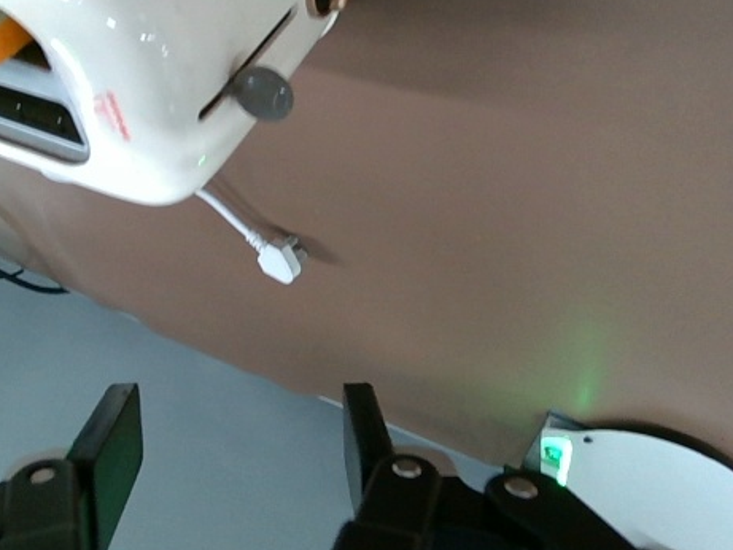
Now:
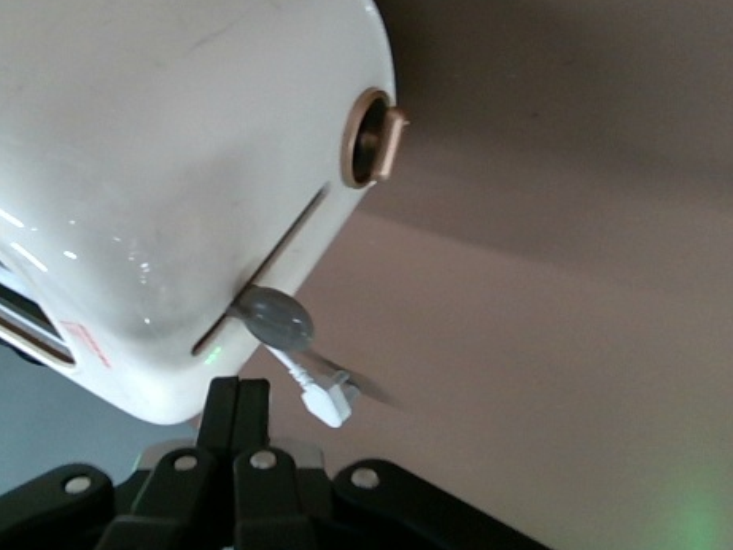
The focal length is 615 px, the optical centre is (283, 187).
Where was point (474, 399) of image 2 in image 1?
[408, 243]
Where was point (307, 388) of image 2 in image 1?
[262, 250]
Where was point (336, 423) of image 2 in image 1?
[288, 279]
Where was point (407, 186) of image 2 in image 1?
[353, 36]
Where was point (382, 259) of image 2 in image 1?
[331, 114]
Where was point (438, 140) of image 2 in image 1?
out of view
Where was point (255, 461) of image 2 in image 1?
on the gripper
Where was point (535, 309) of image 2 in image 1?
[459, 144]
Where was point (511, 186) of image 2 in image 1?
[441, 28]
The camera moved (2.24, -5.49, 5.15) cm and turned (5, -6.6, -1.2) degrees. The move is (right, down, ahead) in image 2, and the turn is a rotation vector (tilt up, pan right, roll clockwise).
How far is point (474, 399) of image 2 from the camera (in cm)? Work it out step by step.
In image 1: (408, 243)
Lens distortion: small
Corrected for the turn = (408, 243) rotated by (-5, 6.6, 1.2) degrees = (484, 304)
Parallax in y = 304 - 399 = -95 px
Pixels from centre = 304 - 187 = 117 px
Depth = (focal length · move down - pixels from centre · move ahead) / parallax = (615 · (-5.49) - 117 · 5.15) / (-95) = (-3376.35 - 602.55) / (-95) = -3978.9 / (-95) = 41.9 cm
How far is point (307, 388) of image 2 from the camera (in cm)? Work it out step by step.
In image 1: (262, 250)
Lens distortion: small
Corrected for the turn = (262, 250) rotated by (-5, 6.6, 1.2) degrees = (331, 305)
Parallax in y = 305 - 388 = -83 px
Pixels from centre = 305 - 187 = 118 px
Depth = (focal length · move down - pixels from centre · move ahead) / parallax = (615 · (-5.49) - 118 · 5.15) / (-83) = (-3376.35 - 607.7) / (-83) = -3984.05 / (-83) = 48.0 cm
